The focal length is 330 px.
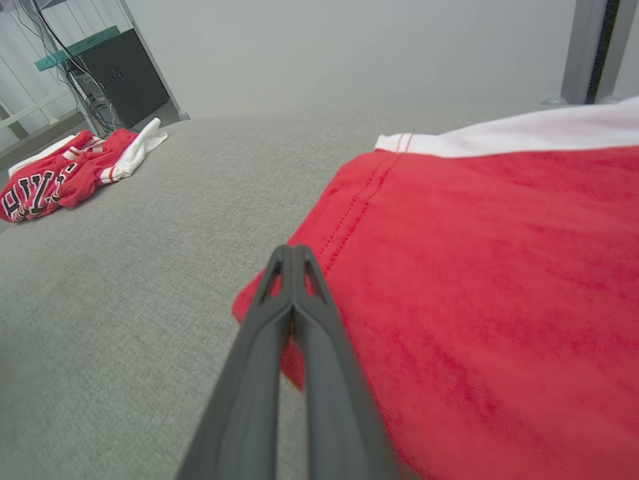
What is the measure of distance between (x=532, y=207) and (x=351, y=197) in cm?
6.3

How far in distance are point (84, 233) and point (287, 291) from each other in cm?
30.5

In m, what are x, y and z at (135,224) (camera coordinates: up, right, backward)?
(0.014, -0.165, -0.277)

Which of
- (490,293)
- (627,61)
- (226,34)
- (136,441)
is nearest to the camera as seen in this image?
(490,293)

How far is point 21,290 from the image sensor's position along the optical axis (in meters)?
0.26

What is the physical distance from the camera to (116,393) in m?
0.16

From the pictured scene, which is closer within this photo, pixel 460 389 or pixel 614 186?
pixel 460 389

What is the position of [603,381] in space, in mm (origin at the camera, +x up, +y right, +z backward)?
(-32, 64, -76)

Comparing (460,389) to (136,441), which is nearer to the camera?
(460,389)

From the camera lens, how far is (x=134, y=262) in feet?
0.77

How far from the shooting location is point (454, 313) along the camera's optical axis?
92 millimetres

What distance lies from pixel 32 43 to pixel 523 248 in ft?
10.56

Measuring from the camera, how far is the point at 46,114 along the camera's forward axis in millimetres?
2266

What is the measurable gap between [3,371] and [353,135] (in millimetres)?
326

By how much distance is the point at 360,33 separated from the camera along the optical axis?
56.2 cm

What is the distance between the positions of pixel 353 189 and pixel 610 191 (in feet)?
0.29

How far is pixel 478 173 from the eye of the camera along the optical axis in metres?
0.14

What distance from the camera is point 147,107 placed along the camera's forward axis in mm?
1853

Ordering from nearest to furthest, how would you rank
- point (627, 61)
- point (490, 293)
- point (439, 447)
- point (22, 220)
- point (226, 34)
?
point (439, 447)
point (490, 293)
point (22, 220)
point (627, 61)
point (226, 34)

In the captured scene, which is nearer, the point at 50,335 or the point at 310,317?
the point at 310,317

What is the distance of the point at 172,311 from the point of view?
0.19 metres

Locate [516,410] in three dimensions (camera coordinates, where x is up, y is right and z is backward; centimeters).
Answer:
(-3.7, 4.3, -7.3)

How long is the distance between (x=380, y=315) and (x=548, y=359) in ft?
0.13
